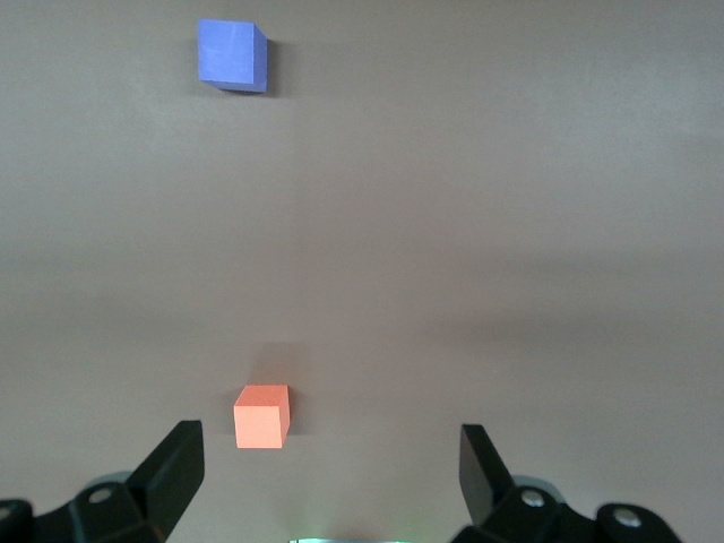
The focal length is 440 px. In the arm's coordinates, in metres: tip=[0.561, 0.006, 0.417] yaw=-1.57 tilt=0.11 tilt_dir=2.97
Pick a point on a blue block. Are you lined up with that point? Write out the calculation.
Blue block: pixel (232, 45)
Where the gripper would land: (358, 249)
Error right in the picture ≈ -0.129 m
Error up in the picture ≈ 0.229 m
Picture right, in the arm's axes = (cos(yaw), sin(yaw)) = (cos(-1.57), sin(-1.57)) = (0.001, -1.000)
Picture up, in the arm's axes = (-sin(yaw), cos(yaw)) = (1.000, 0.001)
Move = error right · picture right + error up · picture up = -0.129 · (0.001, -1.000) + 0.229 · (1.000, 0.001) = (0.229, 0.129) m
Target = tip + move = (0.561, 0.006) + (0.229, 0.129) = (0.790, 0.135) m
Length of the move = √(0.229² + 0.129²) = 0.263 m
Lined up (within 0.02 m)? 0.263 ≥ 0.02, so no
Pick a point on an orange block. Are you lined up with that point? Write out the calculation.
Orange block: pixel (263, 404)
Where the gripper would land: (358, 249)
Error right in the picture ≈ -0.127 m
Error up in the picture ≈ -0.198 m
Picture right, in the arm's axes = (cos(yaw), sin(yaw)) = (cos(-1.57), sin(-1.57)) = (0.001, -1.000)
Picture up, in the arm's axes = (-sin(yaw), cos(yaw)) = (1.000, 0.001)
Move = error right · picture right + error up · picture up = -0.127 · (0.001, -1.000) + (-0.198) · (1.000, 0.001) = (-0.198, 0.127) m
Target = tip + move = (0.561, 0.006) + (-0.198, 0.127) = (0.363, 0.133) m
Length of the move = √((-0.198)² + 0.127²) = 0.235 m
Lined up (within 0.02 m)? 0.235 ≥ 0.02, so no
